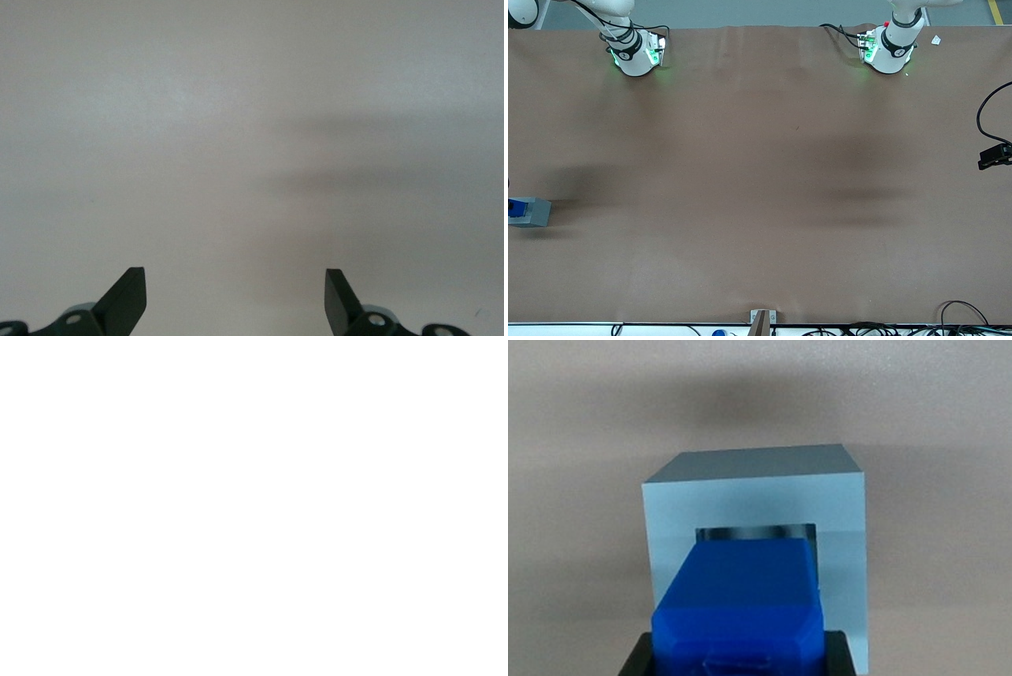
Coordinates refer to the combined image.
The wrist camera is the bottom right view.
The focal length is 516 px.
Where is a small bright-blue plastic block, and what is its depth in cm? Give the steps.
Pixel: (741, 660)
Edges: (654, 654), (825, 647)
Size in pixels = √((825 - 654)² + (654 - 647)²) = 171 px
Physical size ≈ 4.5 cm
Depth = focal length × physical size / size in pixels = 516 × 4.5 / 171 = 13.6 cm
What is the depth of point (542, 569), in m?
0.294
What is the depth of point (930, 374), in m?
0.274
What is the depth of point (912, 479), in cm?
28.4
